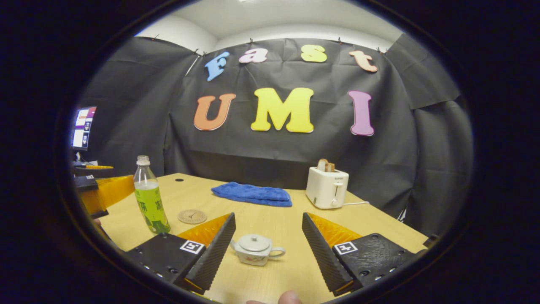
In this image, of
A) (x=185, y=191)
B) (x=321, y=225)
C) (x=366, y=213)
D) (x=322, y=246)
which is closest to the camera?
(x=322, y=246)

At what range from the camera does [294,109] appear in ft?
2.288

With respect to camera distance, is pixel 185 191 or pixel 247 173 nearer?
pixel 185 191

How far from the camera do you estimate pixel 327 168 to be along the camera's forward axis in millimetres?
543

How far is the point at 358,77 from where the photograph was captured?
1.927ft

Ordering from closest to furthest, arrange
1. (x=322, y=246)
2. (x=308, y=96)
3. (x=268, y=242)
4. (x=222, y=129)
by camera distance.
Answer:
(x=322, y=246)
(x=268, y=242)
(x=308, y=96)
(x=222, y=129)

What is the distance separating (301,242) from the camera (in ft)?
0.861

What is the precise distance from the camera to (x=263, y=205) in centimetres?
49.8

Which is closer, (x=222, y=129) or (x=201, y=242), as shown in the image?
(x=201, y=242)

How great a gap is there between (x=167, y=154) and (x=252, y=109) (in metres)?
0.761

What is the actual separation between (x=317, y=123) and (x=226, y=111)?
559 millimetres

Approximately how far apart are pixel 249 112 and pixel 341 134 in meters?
0.543

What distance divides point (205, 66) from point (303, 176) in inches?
50.60

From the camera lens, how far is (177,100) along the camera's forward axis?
2.654 ft

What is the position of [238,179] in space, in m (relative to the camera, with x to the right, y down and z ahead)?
(-0.196, 0.157, 0.754)

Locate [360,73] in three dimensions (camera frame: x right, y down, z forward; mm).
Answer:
(591, -624, 579)

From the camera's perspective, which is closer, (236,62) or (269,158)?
(269,158)

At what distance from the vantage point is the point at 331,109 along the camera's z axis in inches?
25.51

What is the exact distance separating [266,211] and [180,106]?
3.386 feet

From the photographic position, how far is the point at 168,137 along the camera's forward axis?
2.644ft

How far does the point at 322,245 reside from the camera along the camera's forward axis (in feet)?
0.248

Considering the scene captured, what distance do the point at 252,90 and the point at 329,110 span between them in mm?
487

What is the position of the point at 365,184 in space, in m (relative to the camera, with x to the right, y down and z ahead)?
(0.541, 0.190, 0.626)
